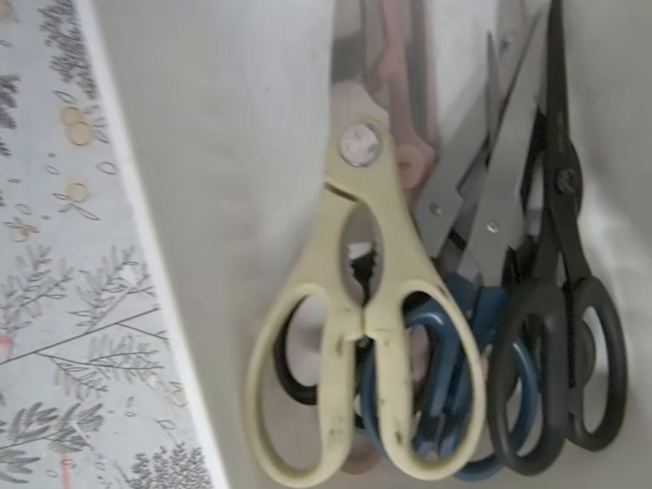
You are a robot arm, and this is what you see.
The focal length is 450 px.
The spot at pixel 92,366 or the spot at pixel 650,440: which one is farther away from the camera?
The spot at pixel 92,366, I'd say.

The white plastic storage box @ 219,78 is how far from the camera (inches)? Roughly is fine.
Around 8 inches.

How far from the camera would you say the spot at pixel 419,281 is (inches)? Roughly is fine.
Somewhere near 6 inches.

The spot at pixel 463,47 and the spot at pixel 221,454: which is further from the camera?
Looks like the spot at pixel 463,47.

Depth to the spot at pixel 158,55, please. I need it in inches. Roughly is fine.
Somewhere near 7 inches.

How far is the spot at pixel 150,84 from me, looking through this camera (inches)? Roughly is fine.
I'd say 6 inches.

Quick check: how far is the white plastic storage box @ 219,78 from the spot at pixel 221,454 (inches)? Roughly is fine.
Roughly 5 inches in a straight line.

